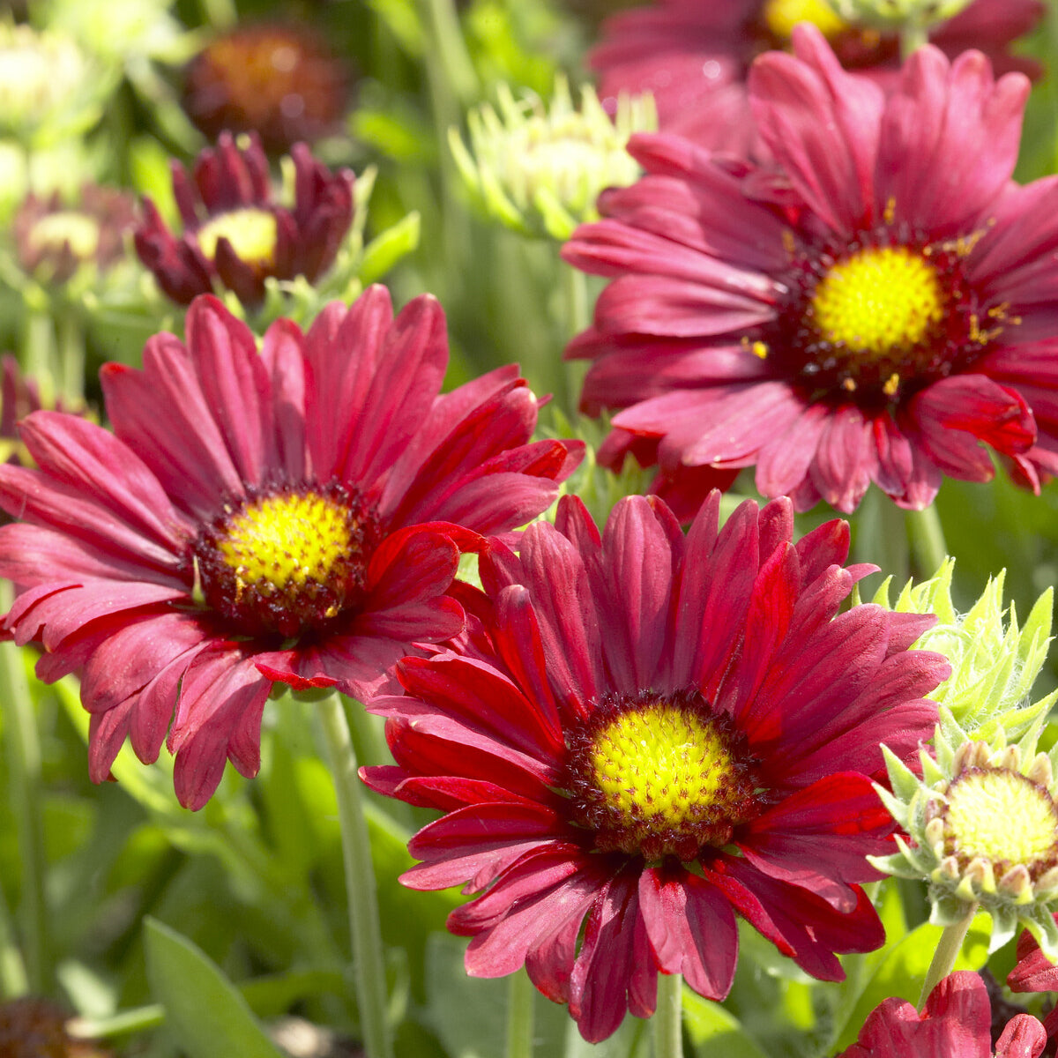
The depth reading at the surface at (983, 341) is 0.331 metres.
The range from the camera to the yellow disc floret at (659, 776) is 0.272 metres.
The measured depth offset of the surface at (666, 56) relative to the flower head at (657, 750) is 0.231 metres.
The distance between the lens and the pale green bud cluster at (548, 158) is 0.379 metres.
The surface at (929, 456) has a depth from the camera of 0.304 metres.
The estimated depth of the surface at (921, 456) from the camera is 0.304 metres.
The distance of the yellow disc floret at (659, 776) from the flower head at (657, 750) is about 0.004 metres.
